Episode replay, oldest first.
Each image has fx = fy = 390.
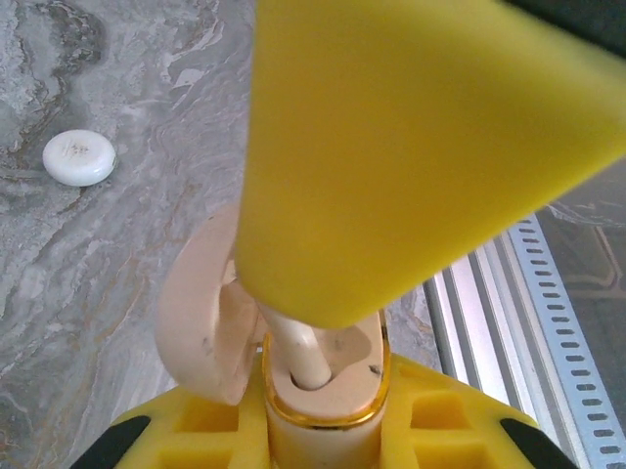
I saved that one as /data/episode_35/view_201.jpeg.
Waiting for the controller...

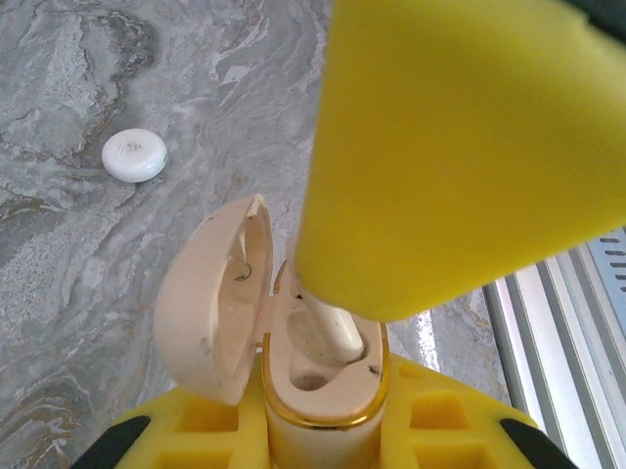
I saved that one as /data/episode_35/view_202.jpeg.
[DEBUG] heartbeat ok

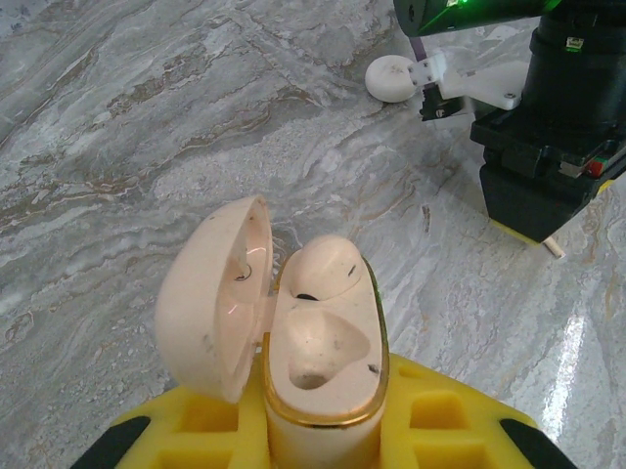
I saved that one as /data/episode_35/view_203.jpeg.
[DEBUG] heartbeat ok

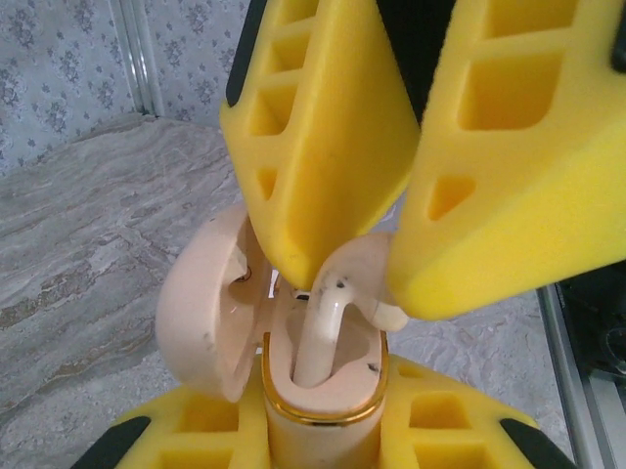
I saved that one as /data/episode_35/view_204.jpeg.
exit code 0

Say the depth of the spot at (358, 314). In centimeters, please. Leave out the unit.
7.4
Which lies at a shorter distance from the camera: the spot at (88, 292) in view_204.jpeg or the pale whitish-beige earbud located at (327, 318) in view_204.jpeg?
pale whitish-beige earbud located at (327, 318) in view_204.jpeg
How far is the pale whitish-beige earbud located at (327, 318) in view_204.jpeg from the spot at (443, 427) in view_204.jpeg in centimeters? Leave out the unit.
3.0
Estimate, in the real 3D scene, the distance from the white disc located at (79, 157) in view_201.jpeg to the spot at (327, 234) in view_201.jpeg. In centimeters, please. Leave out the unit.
31.4
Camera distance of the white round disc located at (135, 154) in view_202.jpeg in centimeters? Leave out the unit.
30.2
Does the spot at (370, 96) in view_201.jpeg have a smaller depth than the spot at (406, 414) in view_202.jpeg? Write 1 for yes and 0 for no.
1
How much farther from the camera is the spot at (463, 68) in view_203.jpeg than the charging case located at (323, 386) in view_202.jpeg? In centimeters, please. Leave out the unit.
30.1
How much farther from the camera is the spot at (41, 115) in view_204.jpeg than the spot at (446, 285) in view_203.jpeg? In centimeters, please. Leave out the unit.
32.4
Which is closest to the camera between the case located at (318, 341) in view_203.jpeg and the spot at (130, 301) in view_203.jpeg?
case located at (318, 341) in view_203.jpeg
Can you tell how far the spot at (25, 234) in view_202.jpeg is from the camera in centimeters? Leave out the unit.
28.3
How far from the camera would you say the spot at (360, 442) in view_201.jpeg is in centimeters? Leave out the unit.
5.9
